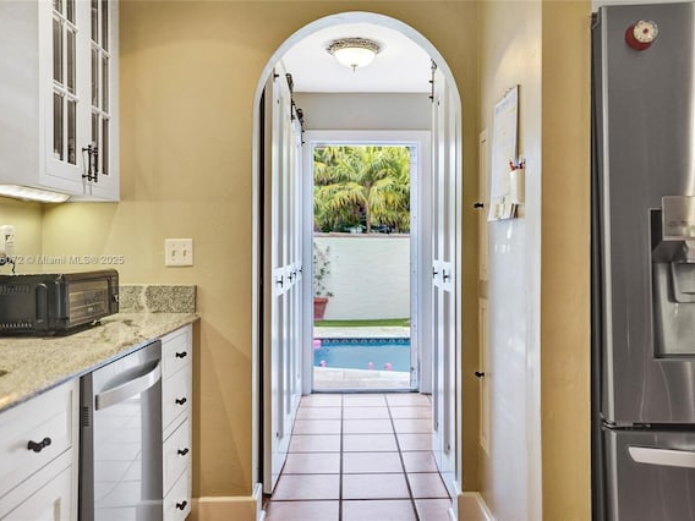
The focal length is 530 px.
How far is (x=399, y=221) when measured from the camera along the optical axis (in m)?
6.88

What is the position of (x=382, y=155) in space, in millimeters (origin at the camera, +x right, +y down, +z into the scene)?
(455, -1361, 6886)

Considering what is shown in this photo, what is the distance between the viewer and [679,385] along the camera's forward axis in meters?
1.40

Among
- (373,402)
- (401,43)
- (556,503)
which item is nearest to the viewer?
(556,503)

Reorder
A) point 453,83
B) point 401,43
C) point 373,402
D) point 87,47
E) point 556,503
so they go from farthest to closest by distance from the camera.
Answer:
point 373,402
point 401,43
point 453,83
point 87,47
point 556,503

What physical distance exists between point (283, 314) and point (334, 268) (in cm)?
387

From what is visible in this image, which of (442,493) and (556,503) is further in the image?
(442,493)

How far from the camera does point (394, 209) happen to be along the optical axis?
22.5 feet

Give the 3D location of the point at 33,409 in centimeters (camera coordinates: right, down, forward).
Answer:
(-65, 31, 111)

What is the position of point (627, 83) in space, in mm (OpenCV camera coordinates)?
(768, -486, 1440)

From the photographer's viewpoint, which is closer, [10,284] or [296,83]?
[10,284]

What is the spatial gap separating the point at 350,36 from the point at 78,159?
210cm

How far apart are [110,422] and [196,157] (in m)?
1.19

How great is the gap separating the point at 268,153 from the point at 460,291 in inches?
43.6

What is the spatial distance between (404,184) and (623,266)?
5519mm

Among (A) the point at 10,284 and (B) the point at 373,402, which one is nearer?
(A) the point at 10,284

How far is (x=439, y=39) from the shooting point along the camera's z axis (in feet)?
7.45

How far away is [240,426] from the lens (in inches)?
88.0

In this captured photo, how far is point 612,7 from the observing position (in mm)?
1445

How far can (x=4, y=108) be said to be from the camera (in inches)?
65.5

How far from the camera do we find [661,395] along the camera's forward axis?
141 centimetres

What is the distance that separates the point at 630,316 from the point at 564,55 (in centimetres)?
76

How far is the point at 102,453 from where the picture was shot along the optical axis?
1378 millimetres
